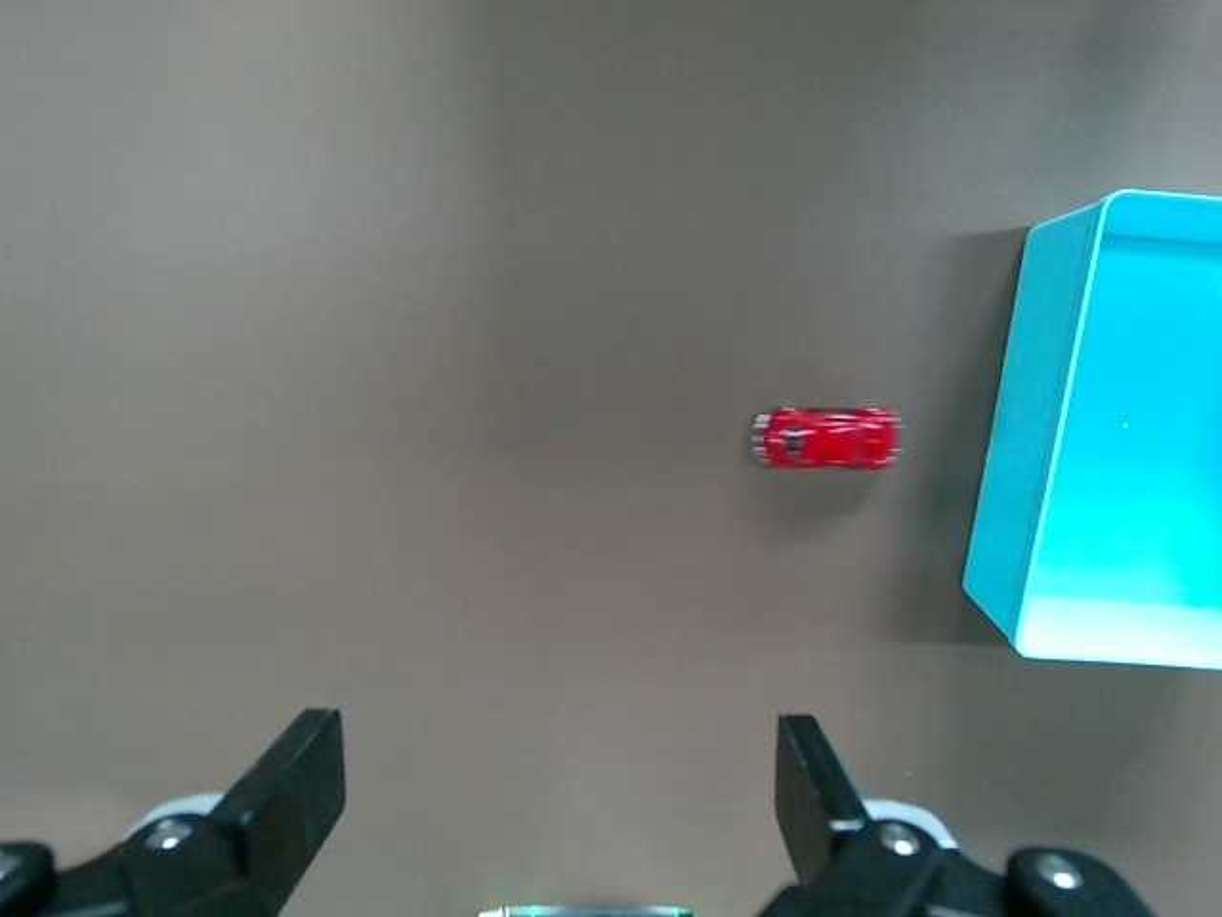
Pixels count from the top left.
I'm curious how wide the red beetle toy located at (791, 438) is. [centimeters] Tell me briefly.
4.5 cm or so.
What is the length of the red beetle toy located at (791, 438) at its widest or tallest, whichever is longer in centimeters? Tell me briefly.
Around 11.1 cm long.
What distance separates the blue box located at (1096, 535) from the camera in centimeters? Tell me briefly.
About 61.9 cm.
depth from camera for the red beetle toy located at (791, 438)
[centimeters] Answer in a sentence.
The camera is 57.1 cm from the red beetle toy located at (791, 438).
